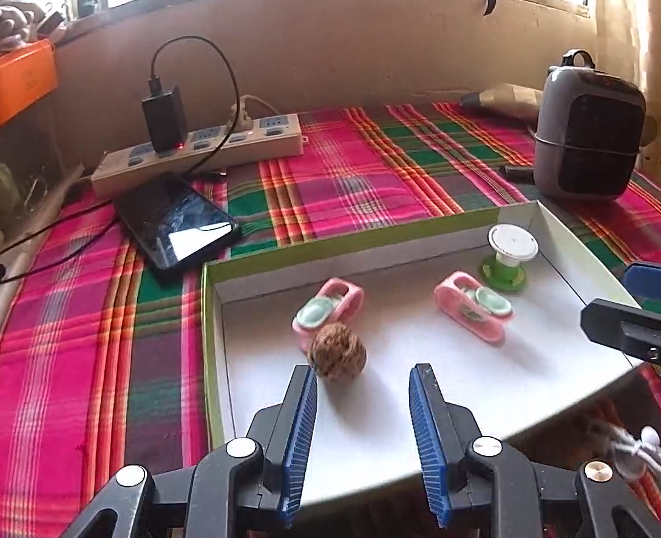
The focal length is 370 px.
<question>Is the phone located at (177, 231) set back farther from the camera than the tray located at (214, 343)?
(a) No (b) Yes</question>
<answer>(b)</answer>
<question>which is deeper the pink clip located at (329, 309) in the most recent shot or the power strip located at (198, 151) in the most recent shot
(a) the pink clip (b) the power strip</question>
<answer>(b)</answer>
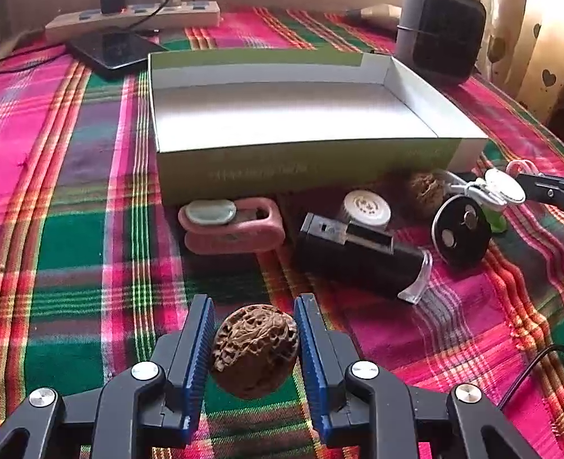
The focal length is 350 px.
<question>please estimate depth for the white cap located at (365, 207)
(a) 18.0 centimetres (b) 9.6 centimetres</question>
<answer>(a)</answer>
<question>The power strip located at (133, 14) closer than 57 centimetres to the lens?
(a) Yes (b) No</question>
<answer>(a)</answer>
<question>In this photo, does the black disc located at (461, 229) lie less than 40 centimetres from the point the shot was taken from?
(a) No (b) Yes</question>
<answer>(b)</answer>
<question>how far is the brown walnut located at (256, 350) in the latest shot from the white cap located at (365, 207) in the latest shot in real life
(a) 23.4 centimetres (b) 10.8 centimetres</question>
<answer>(b)</answer>
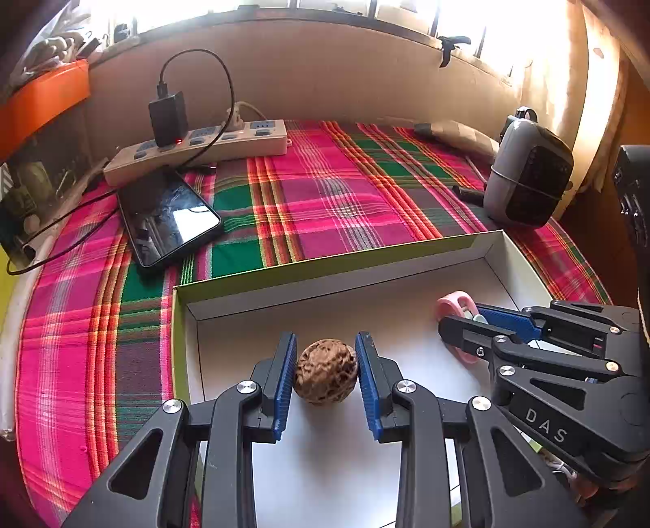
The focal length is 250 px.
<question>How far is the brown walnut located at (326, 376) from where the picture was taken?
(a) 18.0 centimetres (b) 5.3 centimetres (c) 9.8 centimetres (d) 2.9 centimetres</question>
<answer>(c)</answer>
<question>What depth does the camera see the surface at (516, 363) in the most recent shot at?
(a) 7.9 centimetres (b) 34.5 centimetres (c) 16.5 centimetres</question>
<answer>(a)</answer>
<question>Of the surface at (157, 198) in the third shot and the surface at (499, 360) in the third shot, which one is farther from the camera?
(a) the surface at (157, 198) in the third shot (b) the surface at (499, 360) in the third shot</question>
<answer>(a)</answer>
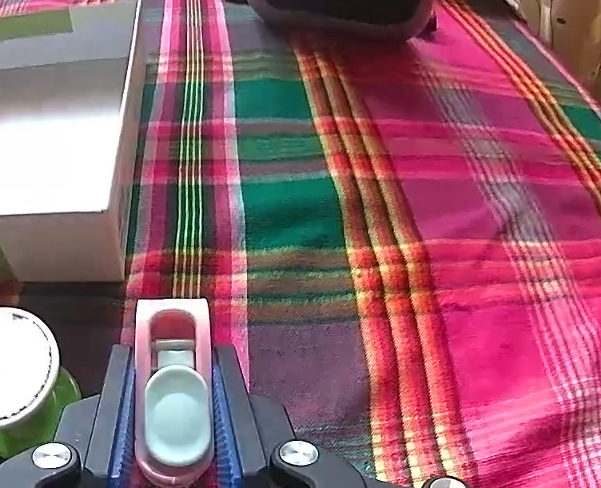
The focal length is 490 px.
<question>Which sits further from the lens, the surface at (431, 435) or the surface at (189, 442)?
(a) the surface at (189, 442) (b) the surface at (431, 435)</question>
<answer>(b)</answer>
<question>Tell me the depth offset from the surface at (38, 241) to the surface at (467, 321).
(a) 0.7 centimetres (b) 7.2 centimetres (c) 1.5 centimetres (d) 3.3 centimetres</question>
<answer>(d)</answer>
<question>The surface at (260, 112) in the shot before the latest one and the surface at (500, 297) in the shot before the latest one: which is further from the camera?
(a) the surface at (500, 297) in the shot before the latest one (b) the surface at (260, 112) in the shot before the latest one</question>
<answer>(b)</answer>
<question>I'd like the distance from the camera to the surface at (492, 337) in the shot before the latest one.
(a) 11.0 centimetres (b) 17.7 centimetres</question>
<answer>(a)</answer>
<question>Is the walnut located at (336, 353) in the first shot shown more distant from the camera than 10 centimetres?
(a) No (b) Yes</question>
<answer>(b)</answer>
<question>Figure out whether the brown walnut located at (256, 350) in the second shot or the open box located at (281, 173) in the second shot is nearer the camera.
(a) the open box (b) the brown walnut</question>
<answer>(b)</answer>
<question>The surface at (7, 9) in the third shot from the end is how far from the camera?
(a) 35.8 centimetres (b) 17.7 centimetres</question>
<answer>(a)</answer>
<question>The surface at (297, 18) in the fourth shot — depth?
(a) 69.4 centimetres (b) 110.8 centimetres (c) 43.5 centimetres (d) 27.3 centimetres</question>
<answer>(d)</answer>
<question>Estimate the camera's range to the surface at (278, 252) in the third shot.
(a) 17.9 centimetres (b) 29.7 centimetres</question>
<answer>(a)</answer>
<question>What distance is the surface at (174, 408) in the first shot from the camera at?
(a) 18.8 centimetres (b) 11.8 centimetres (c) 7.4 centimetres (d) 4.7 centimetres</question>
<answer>(a)</answer>
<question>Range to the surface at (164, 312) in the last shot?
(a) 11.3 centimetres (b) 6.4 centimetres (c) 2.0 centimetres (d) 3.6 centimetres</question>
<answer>(a)</answer>
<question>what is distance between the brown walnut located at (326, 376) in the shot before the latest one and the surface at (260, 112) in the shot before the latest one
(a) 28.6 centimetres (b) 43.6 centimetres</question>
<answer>(b)</answer>
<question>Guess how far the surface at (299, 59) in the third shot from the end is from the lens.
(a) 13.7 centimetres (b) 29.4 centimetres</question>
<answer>(b)</answer>
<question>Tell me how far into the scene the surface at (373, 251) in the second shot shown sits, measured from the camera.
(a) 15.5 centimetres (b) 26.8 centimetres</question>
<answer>(a)</answer>
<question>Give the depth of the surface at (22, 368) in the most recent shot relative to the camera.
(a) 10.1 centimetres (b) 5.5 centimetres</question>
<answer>(a)</answer>
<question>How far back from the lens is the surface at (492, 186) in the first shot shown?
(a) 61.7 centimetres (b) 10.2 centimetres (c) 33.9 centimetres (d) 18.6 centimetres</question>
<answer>(c)</answer>
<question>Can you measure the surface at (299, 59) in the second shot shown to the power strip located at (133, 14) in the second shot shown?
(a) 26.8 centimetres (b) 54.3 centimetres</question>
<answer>(a)</answer>
